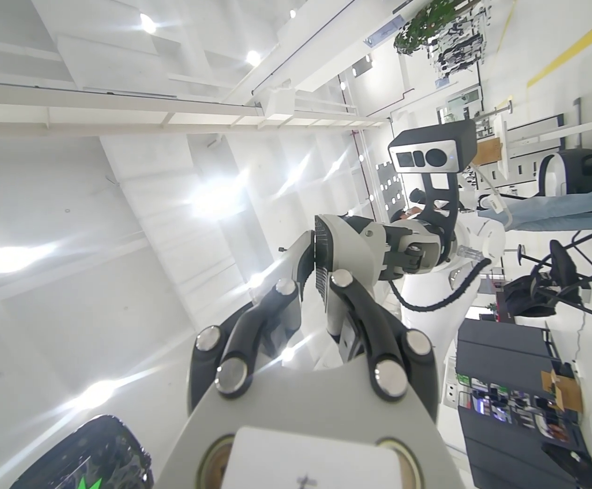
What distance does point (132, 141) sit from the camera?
3.909m

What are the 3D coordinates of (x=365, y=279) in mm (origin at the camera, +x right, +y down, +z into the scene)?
(34, 16, 99)

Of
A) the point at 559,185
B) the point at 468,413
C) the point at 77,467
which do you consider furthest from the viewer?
the point at 468,413

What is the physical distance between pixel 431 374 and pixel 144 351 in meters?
5.448

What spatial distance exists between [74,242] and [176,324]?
85.60 inches

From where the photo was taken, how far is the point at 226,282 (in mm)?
4978

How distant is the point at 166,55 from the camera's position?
3684 mm

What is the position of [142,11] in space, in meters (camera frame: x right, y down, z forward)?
(-2.439, -3.731, 3.250)

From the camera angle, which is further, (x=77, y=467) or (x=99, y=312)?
(x=99, y=312)

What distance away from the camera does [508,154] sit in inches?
68.03

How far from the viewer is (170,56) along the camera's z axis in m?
3.721

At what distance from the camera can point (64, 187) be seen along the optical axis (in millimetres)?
3636

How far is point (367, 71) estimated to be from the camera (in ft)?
18.690

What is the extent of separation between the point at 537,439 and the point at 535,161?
439.6 cm

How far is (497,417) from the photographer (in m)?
3.677

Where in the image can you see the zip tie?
(281, 249)

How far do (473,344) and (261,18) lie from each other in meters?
8.341
